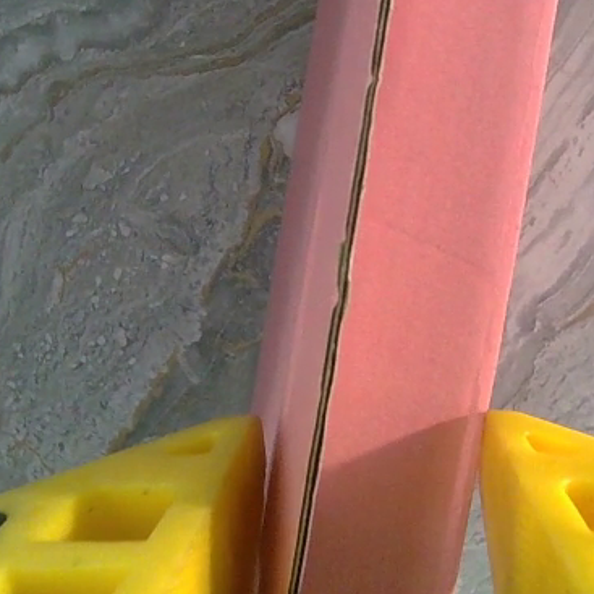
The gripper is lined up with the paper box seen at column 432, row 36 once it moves 1 centimetre right and 6 centimetres up.
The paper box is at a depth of 8 centimetres.
